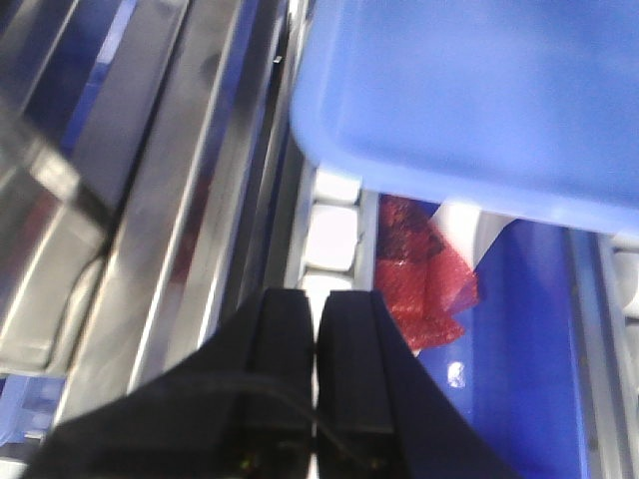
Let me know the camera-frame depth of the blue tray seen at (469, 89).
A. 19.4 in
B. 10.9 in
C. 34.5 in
B
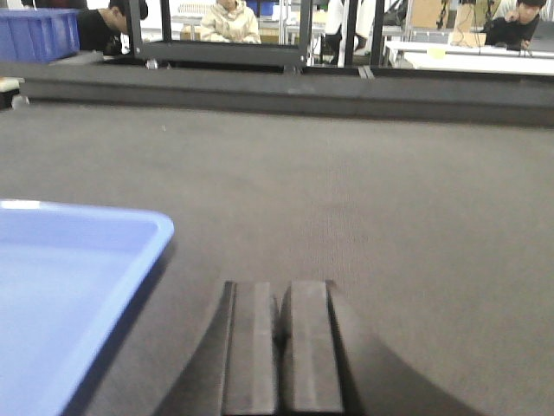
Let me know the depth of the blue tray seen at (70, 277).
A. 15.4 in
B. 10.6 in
A
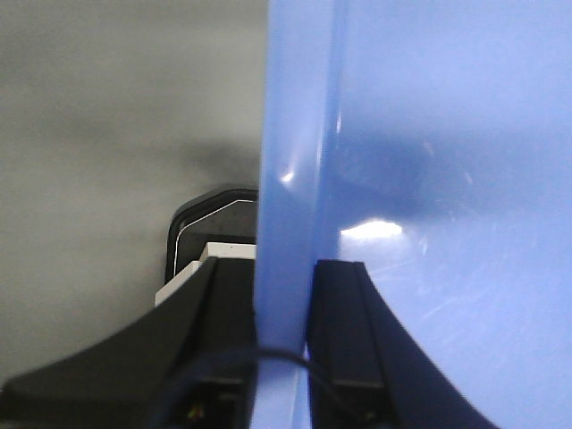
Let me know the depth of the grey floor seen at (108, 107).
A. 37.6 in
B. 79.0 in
A
